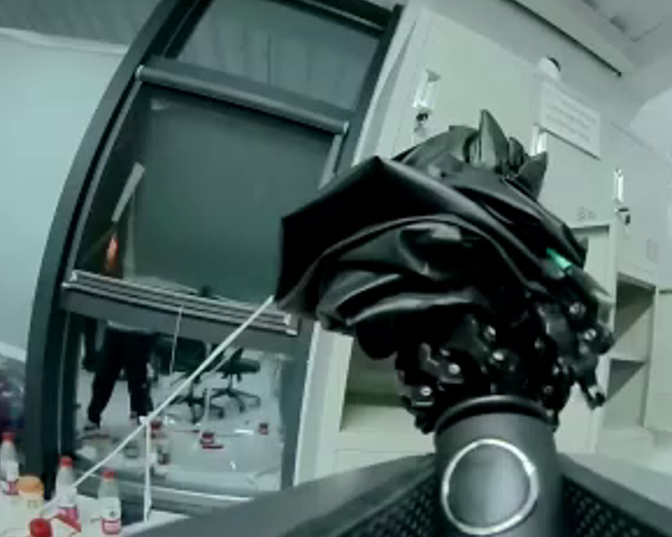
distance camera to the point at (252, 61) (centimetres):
146
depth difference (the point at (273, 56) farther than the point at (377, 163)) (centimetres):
137
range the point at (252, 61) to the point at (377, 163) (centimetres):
165
